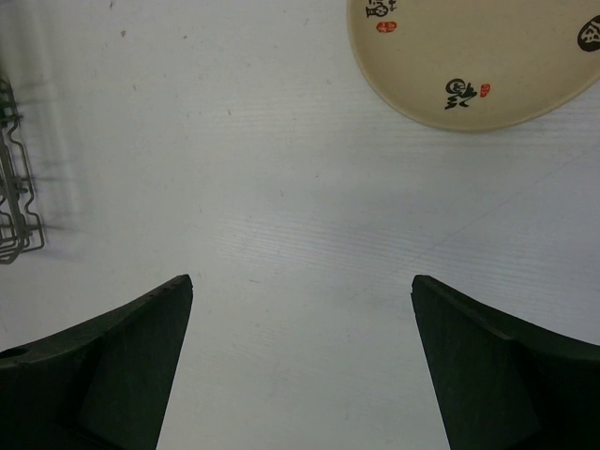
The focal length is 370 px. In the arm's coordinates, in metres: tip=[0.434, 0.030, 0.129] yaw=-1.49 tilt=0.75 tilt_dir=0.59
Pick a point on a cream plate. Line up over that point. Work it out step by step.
Cream plate: at (459, 65)
Spot straight below the gripper: (378, 222)
Gap right in the picture ~ 0.050 m
Gap up in the picture ~ 0.103 m
Picture right, in the arm's axes = (cos(yaw), sin(yaw)) = (cos(-1.49), sin(-1.49)) = (0.081, -0.997)
Picture up, in the arm's axes = (-sin(yaw), cos(yaw)) = (0.997, 0.081)
Move = gap right * picture right + gap up * picture up = 0.050 * (0.081, -0.997) + 0.103 * (0.997, 0.081) = (0.107, -0.042) m
New position = tip + move = (0.434, 0.030) + (0.107, -0.042) = (0.541, -0.012) m
Distance to move = sqrt(0.107**2 + (-0.042)**2) = 0.115 m
Lined up before moving (within 0.02 m)? 0.115 >= 0.02, so no
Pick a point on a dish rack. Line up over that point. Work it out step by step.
Dish rack: at (22, 233)
Spot straight below the gripper: (378, 222)
Gap right in the picture ~ -0.406 m
Gap up in the picture ~ -0.037 m
Picture right, in the arm's axes = (cos(yaw), sin(yaw)) = (cos(-1.49), sin(-1.49)) = (0.081, -0.997)
Picture up, in the arm's axes = (-sin(yaw), cos(yaw)) = (0.997, 0.081)
Move = gap right * picture right + gap up * picture up = -0.406 * (0.081, -0.997) + (-0.037) * (0.997, 0.081) = (-0.070, 0.402) m
New position = tip + move = (0.434, 0.030) + (-0.070, 0.402) = (0.364, 0.432) m
Distance to move = sqrt((-0.070)**2 + 0.402**2) = 0.408 m
Lined up before moving (within 0.02 m)? 0.408 >= 0.02, so no
